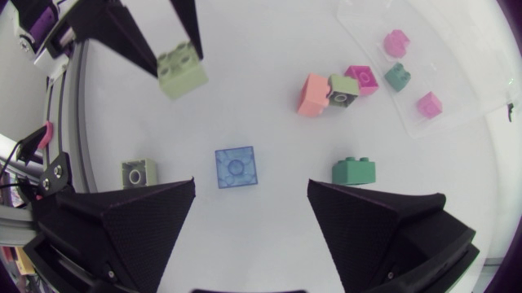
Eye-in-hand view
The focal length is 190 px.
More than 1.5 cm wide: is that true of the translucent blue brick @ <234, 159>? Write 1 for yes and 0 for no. 1
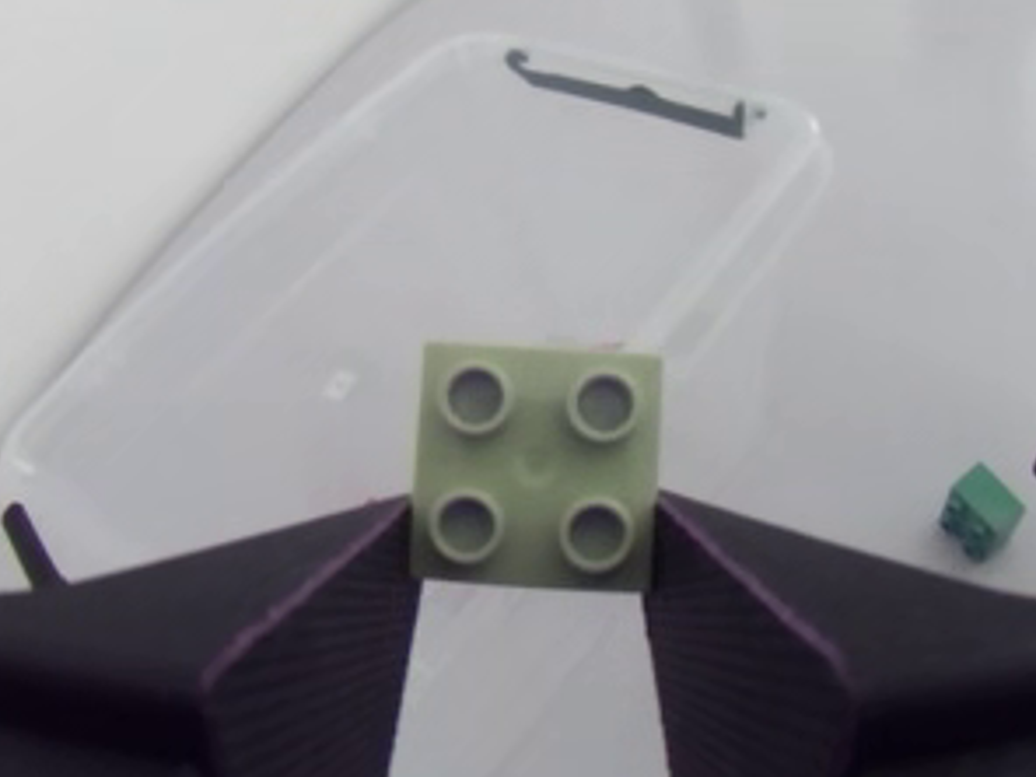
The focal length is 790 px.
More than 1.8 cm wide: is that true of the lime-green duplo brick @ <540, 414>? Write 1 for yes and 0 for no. 1
